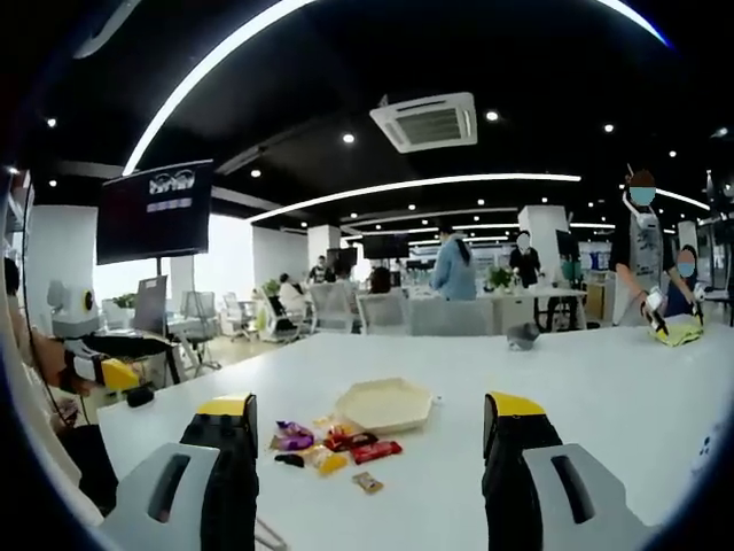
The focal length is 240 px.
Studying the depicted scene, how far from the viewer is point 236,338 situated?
162.84 inches

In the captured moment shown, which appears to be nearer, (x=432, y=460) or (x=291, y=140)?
(x=432, y=460)

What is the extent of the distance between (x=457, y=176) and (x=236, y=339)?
491.1cm

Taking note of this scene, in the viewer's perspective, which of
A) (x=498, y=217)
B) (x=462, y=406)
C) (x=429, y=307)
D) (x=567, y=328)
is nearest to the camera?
(x=462, y=406)

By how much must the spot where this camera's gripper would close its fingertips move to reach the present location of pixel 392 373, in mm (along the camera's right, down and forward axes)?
(53, 216, 573)

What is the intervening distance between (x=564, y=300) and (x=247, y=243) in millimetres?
6510

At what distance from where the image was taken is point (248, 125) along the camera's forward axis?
2.22 m

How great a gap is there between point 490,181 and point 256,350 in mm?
5247

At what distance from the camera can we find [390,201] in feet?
17.50

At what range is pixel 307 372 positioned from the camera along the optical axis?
0.73 meters

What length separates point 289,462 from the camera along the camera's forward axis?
29.9 cm

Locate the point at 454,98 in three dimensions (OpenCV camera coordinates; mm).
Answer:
(699, -1565, 1512)

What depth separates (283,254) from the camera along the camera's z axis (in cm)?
618.2

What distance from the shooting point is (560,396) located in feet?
1.28

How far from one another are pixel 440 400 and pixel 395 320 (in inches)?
61.92

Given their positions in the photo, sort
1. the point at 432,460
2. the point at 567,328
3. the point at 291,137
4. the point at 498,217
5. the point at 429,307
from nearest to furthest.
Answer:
the point at 432,460 < the point at 429,307 < the point at 291,137 < the point at 567,328 < the point at 498,217

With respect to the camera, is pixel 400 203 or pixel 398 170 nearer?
pixel 398 170

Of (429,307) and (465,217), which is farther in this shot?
(465,217)

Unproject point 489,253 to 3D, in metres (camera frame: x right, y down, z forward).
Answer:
(2.742, -0.724, 5.179)

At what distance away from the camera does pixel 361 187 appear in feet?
14.75

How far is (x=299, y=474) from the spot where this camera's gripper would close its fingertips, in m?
0.31

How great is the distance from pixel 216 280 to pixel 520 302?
5.32 m

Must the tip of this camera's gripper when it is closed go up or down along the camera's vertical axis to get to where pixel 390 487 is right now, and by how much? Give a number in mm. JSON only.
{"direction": "down", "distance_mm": 231}

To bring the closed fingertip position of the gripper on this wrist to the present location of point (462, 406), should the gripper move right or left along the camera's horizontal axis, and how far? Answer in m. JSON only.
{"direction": "right", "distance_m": 0.189}

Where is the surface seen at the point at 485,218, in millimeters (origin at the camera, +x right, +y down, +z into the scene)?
(2883, -1655, 5513)

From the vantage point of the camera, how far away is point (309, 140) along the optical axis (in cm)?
277.5

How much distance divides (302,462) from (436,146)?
9.465 feet
